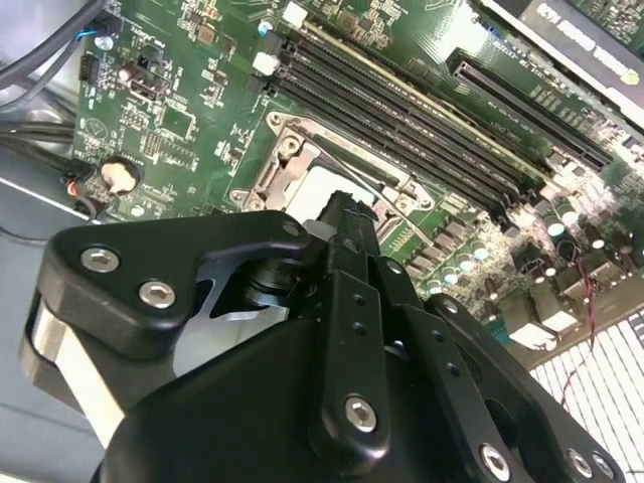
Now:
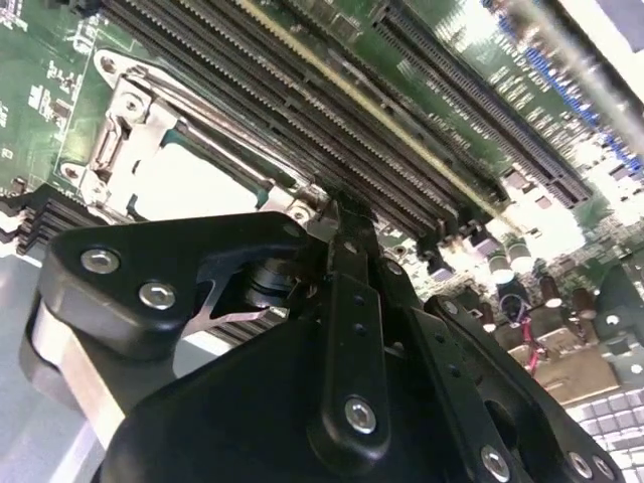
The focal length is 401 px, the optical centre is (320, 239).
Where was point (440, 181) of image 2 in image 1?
[503, 166]
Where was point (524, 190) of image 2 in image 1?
[563, 165]
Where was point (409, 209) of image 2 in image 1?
[481, 190]
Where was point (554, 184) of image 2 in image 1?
[584, 156]
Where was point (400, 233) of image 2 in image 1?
[476, 209]
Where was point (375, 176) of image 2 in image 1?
[457, 169]
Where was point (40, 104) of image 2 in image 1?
[222, 152]
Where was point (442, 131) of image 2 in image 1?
[501, 132]
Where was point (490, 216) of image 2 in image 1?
[542, 185]
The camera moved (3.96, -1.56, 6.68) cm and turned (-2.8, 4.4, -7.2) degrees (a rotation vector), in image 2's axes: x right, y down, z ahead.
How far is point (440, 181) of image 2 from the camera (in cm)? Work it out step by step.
Same point in image 1: (503, 166)
Lens distortion: small
With the camera's turn undone = (503, 166) rotated by (2.8, -4.4, 7.2) degrees = (477, 169)
Parallax in x = 477 − 440 = 37 px
Pixels from centre = 477 − 320 = 157 px
Depth = (focal length × move right − pixels from centre × move ahead) / parallax = (401 × 3.96 − 157 × 6.68) / 37 = (1587.96 − 1048.76) / 37 = 539.2 / 37 = 14.6 cm
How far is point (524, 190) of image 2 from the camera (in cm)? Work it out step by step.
Same point in image 1: (563, 165)
Lens distortion: small
With the camera's turn undone = (563, 165) rotated by (2.8, -4.4, 7.2) degrees = (533, 176)
Parallax in y = 176 − 190 = -14 px
Pixels from centre = 176 − 239 = -63 px
Depth = (focal length × move down − pixels from centre × move ahead) / parallax = (401 × (-1.56) − (-63) × 6.68) / (-14) = (-625.56 − (-420.84)) / (-14) = -204.72 / (-14) = 14.6 cm
